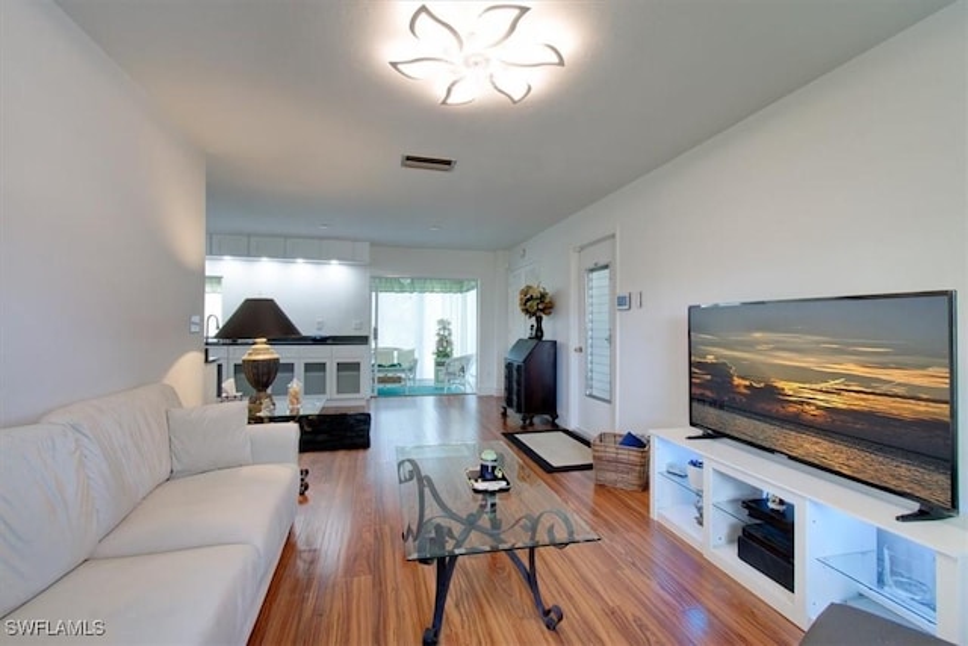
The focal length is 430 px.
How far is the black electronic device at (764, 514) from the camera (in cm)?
206.6
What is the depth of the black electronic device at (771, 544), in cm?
195.3
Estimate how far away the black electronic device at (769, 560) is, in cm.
193.6
